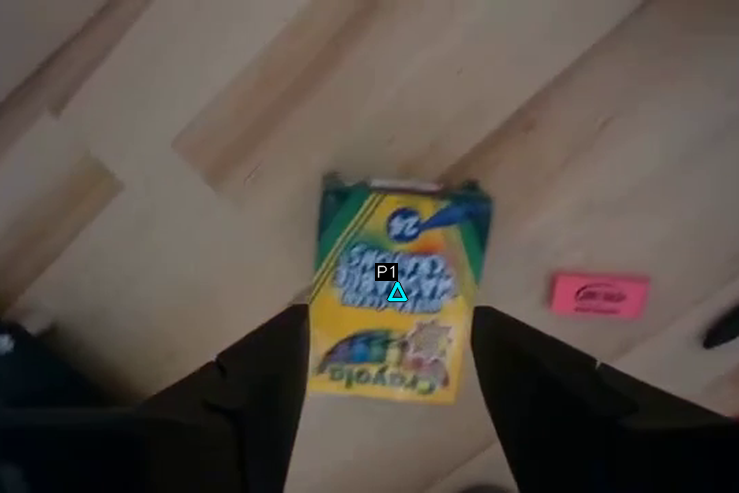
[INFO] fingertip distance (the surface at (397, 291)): 8.5 cm.
